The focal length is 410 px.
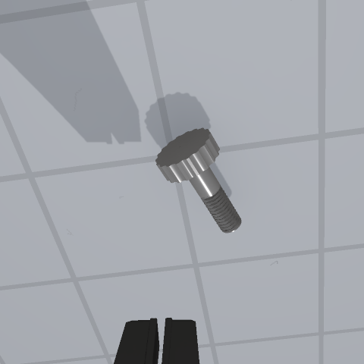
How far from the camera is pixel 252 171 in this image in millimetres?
141

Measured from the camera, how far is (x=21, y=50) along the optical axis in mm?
123

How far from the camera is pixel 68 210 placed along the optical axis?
0.500 ft

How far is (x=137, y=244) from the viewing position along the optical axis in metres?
0.16

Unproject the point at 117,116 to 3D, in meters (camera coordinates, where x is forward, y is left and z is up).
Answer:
(0.132, 0.020, 0.021)

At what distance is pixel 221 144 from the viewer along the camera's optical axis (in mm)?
136

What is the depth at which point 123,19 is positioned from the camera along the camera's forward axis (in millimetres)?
117

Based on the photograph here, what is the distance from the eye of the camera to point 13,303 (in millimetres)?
178

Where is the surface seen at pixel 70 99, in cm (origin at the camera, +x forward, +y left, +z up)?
(13.0, 3.4, 2.5)

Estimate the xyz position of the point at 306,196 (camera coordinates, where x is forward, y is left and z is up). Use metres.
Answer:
(0.145, -0.045, -0.005)

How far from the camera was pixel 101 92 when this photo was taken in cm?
12.8

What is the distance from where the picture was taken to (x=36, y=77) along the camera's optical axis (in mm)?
127
